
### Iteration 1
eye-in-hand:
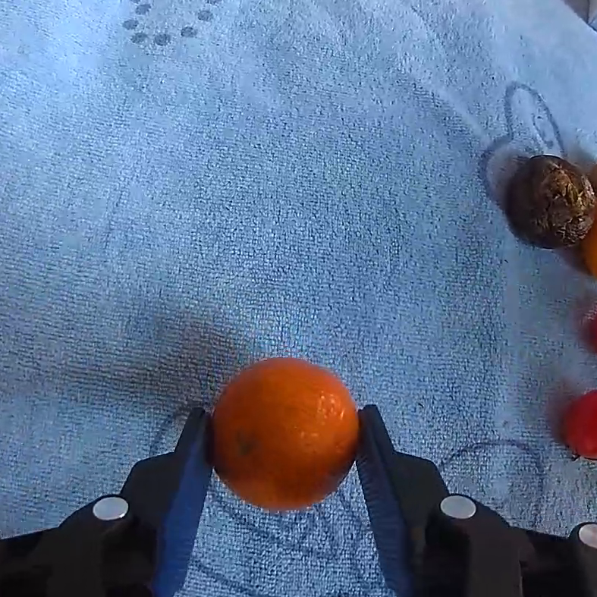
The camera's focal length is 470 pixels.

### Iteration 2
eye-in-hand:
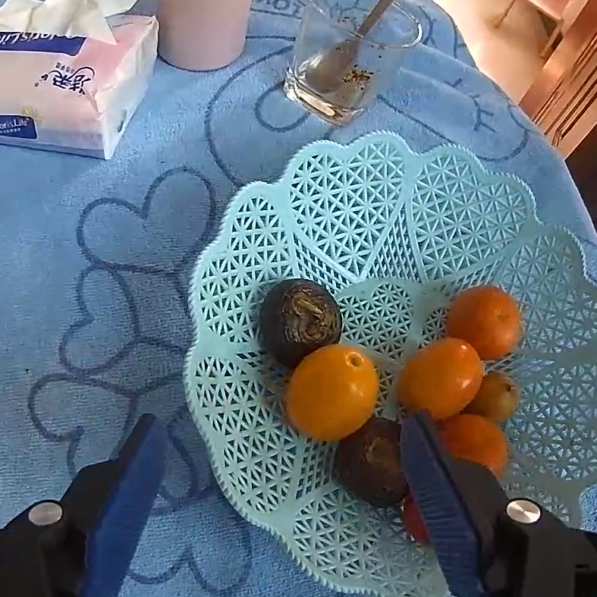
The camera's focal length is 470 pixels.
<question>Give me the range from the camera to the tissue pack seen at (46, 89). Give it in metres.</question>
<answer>0.205</answer>

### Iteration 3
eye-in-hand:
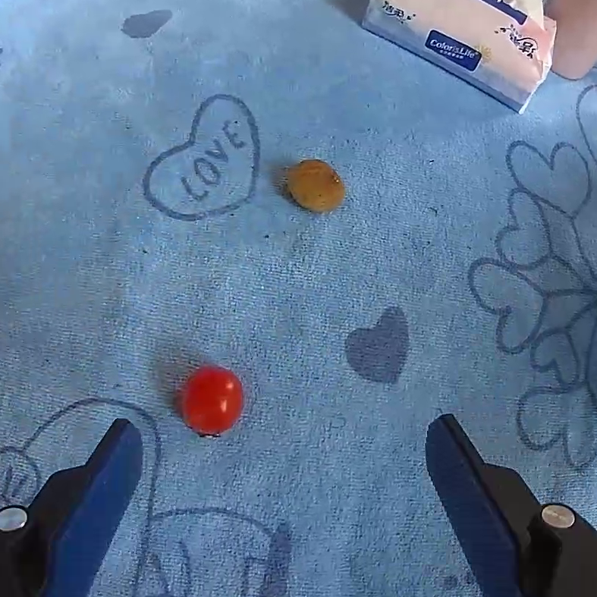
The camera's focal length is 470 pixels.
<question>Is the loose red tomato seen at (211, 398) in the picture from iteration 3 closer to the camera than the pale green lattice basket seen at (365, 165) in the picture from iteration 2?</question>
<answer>Yes.</answer>
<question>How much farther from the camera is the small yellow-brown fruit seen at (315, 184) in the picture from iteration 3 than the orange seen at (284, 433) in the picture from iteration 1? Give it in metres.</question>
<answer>0.118</answer>
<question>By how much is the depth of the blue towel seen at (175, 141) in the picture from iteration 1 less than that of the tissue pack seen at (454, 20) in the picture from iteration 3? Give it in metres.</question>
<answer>0.076</answer>
